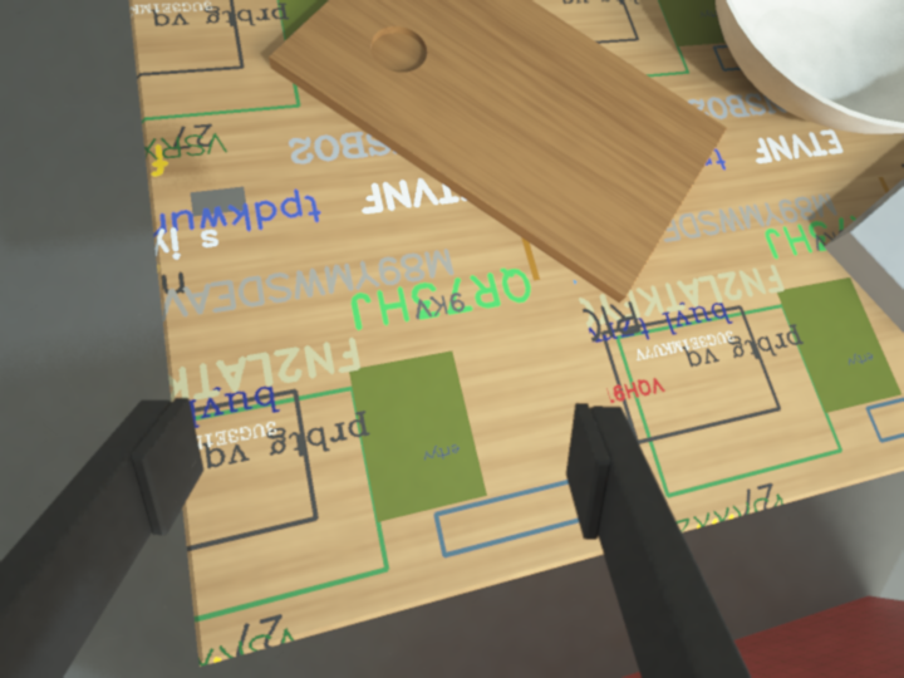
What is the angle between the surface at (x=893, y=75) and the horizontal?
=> 34°.
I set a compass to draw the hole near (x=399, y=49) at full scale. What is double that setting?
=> 0.029 meters.
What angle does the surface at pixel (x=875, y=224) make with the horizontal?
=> 0°.
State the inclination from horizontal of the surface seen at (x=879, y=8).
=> 41°.
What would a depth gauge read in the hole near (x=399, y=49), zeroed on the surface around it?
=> 0.004 meters.
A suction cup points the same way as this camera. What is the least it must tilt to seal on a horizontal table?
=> 20°.
